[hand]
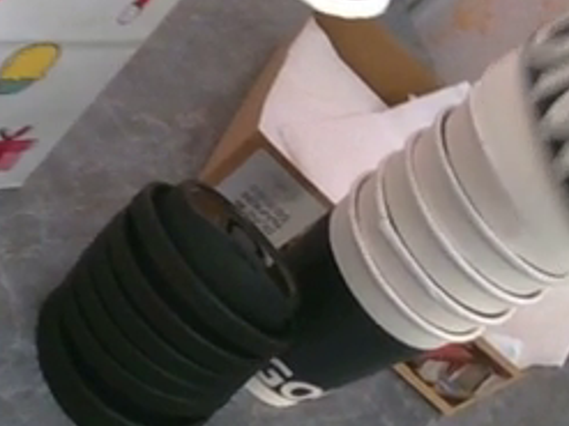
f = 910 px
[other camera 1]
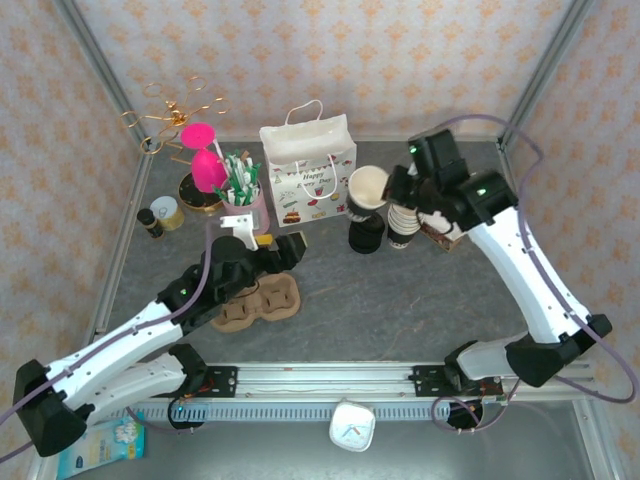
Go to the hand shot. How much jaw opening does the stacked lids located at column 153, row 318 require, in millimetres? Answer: 110 mm, roughly.
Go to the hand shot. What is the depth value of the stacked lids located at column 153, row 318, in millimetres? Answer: It's about 344 mm away.
